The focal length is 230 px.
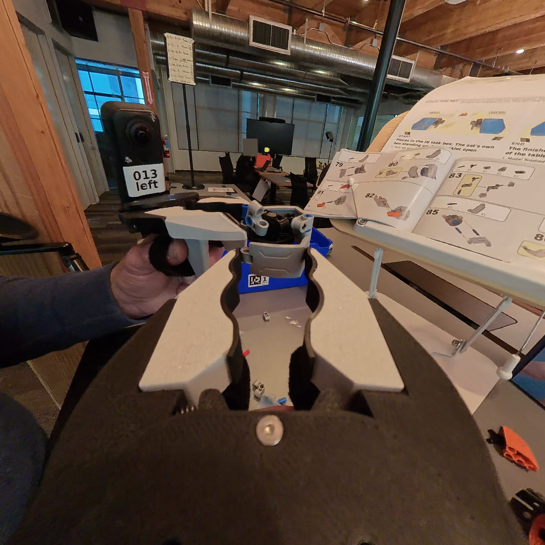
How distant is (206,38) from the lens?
3484 millimetres

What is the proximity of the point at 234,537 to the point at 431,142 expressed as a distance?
0.43m

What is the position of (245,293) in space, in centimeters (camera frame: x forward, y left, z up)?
(44.0, 5.1, -4.1)

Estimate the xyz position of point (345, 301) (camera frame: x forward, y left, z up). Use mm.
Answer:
(91, -29, -11)

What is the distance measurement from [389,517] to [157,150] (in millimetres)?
279

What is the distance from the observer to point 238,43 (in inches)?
139.46

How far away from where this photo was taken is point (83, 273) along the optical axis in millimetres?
275

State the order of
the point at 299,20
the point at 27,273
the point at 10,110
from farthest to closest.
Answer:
the point at 299,20
the point at 27,273
the point at 10,110

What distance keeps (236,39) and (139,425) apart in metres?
5.00

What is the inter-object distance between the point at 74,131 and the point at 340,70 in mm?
4706

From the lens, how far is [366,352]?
0.07 metres

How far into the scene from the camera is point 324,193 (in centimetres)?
38.3

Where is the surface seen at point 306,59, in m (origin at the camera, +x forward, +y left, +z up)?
(3.849, -0.576, 3.586)

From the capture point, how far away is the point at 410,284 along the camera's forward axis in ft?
1.73

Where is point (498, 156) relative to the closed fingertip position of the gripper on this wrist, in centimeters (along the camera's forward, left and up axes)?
(11.7, -26.6, 12.2)

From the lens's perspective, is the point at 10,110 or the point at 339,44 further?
the point at 339,44

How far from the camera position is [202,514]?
39 mm

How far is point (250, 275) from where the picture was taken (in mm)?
419

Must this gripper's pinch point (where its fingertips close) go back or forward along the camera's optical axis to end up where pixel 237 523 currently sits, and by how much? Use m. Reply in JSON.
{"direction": "back", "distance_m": 0.114}

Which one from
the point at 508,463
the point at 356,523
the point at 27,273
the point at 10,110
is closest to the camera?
the point at 356,523

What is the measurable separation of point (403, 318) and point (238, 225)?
38.2 centimetres

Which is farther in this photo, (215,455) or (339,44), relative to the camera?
(339,44)

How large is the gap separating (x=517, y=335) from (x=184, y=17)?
5354 mm

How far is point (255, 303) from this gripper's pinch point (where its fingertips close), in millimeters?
279

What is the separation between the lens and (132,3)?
325.3 cm

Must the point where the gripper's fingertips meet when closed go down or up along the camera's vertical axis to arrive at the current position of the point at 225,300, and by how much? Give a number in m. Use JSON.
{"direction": "down", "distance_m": 0.027}
